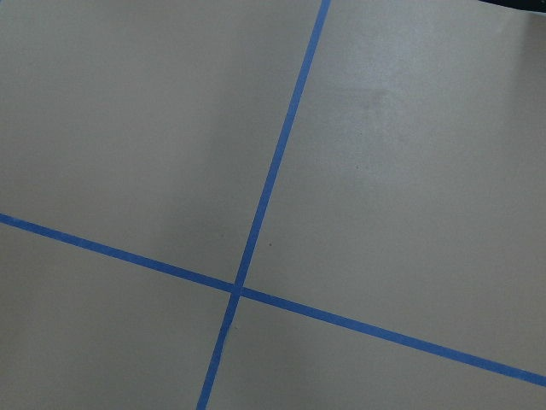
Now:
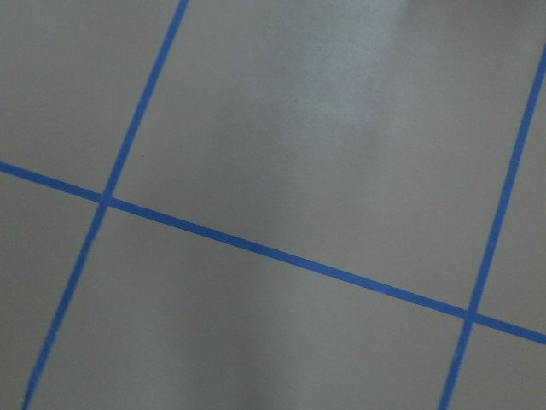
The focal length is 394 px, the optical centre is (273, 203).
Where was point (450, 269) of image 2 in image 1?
out of view
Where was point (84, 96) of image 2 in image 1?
[211, 190]
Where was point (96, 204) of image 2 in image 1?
[229, 294]
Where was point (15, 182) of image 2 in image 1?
[151, 275]
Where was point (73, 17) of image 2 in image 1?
[196, 115]
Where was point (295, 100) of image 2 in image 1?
[414, 184]
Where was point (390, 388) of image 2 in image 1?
out of view
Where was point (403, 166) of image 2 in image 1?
[527, 245]
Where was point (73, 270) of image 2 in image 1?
[210, 360]
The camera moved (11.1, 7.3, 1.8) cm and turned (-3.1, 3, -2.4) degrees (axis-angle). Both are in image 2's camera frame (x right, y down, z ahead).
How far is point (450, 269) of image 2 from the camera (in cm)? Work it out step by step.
Same point in image 1: out of view, so can't triangulate
Depth by eye ≈ 41.1 cm
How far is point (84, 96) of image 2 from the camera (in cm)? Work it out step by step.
Same point in image 1: (211, 190)
Lens distortion: small
Corrected for the turn = (211, 190) rotated by (3.1, -3, 2.4) degrees = (190, 165)
Parallax in x = 190 − 84 = 106 px
Pixels from centre = 190 − 273 = -83 px
Depth = (focal length × move right − pixels from centre × move ahead) / parallax = (394 × 11.1 − (-83) × 1.8) / 106 = (4373.4 − (-149.4)) / 106 = 4522.8 / 106 = 42.7 cm
